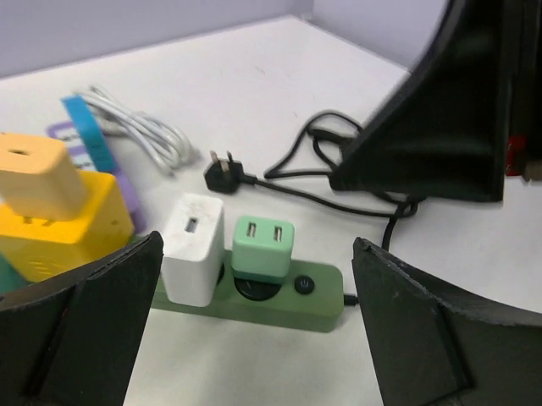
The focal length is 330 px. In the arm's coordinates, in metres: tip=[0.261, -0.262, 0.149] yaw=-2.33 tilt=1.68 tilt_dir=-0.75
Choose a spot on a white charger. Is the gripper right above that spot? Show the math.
White charger: pixel (192, 236)
Where the gripper would land: (241, 358)
Offset right in the image ≈ -0.037 m
Offset up in the image ≈ 0.037 m
Image right, in the arm's axes = (cos(yaw), sin(yaw)) = (cos(-2.33), sin(-2.33)) = (-0.688, -0.725)
Image up, in the arm's axes = (-sin(yaw), cos(yaw)) = (0.725, -0.688)
Move = offset right × image right + offset up × image up = -0.037 × (-0.688, -0.725) + 0.037 × (0.725, -0.688) = (0.052, 0.001) m
Target = tip + move = (0.261, -0.262) + (0.052, 0.001) = (0.313, -0.261) m
Length of the move = √(0.052² + 0.001²) = 0.052 m
Lined up (within 0.02 m)? 0.052 ≥ 0.02, so no
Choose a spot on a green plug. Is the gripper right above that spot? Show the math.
Green plug: pixel (262, 249)
Where the gripper would land: (241, 358)
Offset right in the image ≈ 0.007 m
Offset up in the image ≈ 0.042 m
Image right, in the arm's axes = (cos(yaw), sin(yaw)) = (cos(-2.33), sin(-2.33)) = (-0.688, -0.725)
Image up, in the arm's axes = (-sin(yaw), cos(yaw)) = (0.725, -0.688)
Move = offset right × image right + offset up × image up = 0.007 × (-0.688, -0.725) + 0.042 × (0.725, -0.688) = (0.026, -0.034) m
Target = tip + move = (0.261, -0.262) + (0.026, -0.034) = (0.287, -0.296) m
Length of the move = √(0.026² + (-0.034)²) = 0.043 m
Lined up (within 0.02 m)? 0.043 ≥ 0.02, so no
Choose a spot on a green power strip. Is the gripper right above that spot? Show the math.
Green power strip: pixel (315, 310)
Where the gripper would land: (241, 358)
Offset right in the image ≈ 0.051 m
Offset up in the image ≈ 0.025 m
Image right, in the arm's axes = (cos(yaw), sin(yaw)) = (cos(-2.33), sin(-2.33)) = (-0.688, -0.725)
Image up, in the arm's axes = (-sin(yaw), cos(yaw)) = (0.725, -0.688)
Move = offset right × image right + offset up × image up = 0.051 × (-0.688, -0.725) + 0.025 × (0.725, -0.688) = (-0.017, -0.054) m
Target = tip + move = (0.261, -0.262) + (-0.017, -0.054) = (0.244, -0.316) m
Length of the move = √((-0.017)² + (-0.054)²) = 0.057 m
Lined up (within 0.02 m)? 0.057 ≥ 0.02, so no
